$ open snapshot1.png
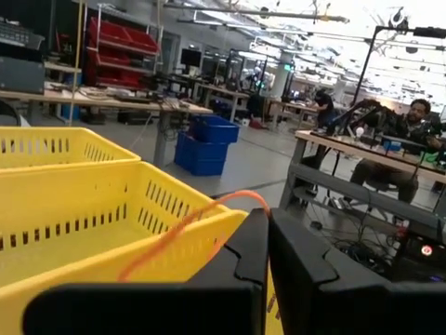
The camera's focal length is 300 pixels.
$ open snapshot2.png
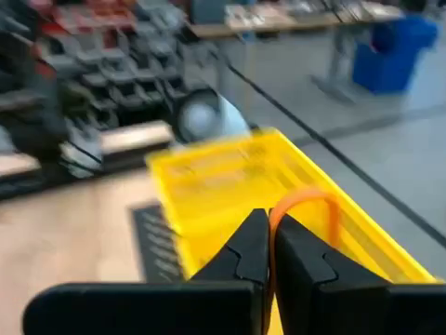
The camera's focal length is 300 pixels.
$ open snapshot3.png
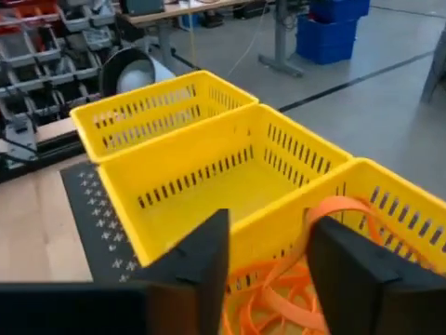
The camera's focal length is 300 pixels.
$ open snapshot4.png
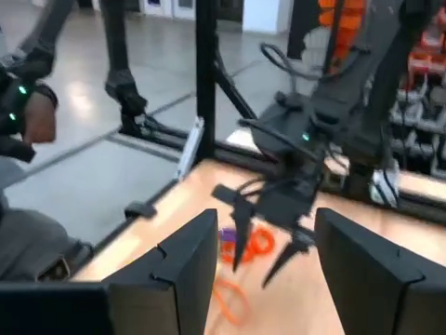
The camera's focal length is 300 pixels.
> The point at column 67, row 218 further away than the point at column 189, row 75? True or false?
false
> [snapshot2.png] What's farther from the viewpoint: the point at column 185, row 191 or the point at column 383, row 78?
the point at column 383, row 78
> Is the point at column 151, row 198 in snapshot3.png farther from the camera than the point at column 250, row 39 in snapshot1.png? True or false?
false
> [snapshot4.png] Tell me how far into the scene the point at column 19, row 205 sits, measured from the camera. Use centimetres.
189 centimeters
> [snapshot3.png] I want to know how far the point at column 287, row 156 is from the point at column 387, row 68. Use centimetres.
323 centimeters
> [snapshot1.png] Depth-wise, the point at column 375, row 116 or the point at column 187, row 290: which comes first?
the point at column 187, row 290
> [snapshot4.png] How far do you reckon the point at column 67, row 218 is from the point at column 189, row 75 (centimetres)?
254 centimeters
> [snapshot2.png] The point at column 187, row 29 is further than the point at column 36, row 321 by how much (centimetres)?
198 centimeters
